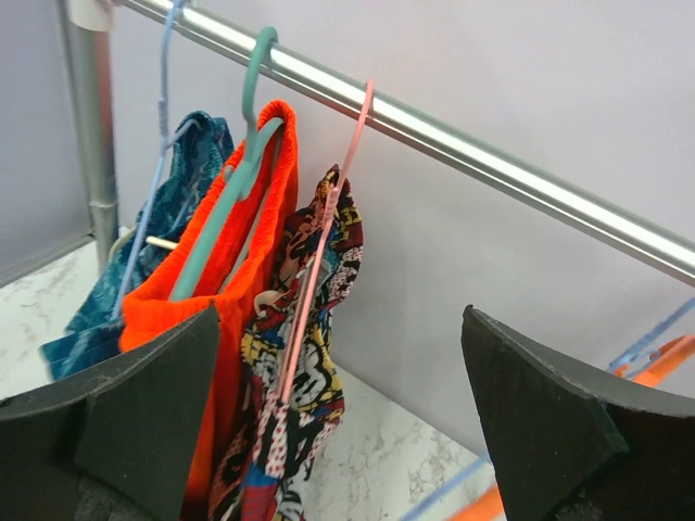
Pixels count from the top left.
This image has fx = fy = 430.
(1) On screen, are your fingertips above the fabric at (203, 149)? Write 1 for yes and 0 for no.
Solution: 0.
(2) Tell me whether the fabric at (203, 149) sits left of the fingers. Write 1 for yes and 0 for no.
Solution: 1
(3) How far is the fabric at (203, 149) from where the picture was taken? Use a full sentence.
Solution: The fabric at (203, 149) sits 42.5 centimetres from the camera.
